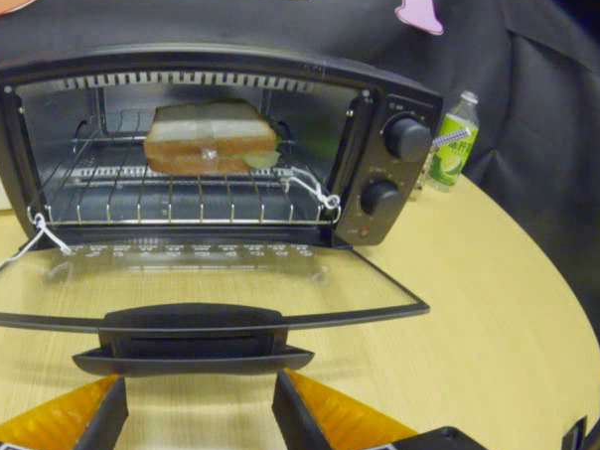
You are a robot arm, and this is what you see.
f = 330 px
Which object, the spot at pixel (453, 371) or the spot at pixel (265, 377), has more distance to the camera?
The more distant is the spot at pixel (453, 371).
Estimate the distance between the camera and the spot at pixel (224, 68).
It's about 16.6 centimetres away.
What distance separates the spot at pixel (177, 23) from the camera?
Estimated at 46.6 centimetres.
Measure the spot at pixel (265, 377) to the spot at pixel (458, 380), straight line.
My estimate is 16.2 centimetres.
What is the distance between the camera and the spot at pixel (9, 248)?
Estimated at 19.7 centimetres.
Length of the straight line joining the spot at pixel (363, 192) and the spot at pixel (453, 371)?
Estimated: 17.9 centimetres.
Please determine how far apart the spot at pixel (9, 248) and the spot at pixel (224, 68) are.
Roughly 24.4 centimetres in a straight line.
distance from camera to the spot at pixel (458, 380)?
Looks like 21.3 centimetres.
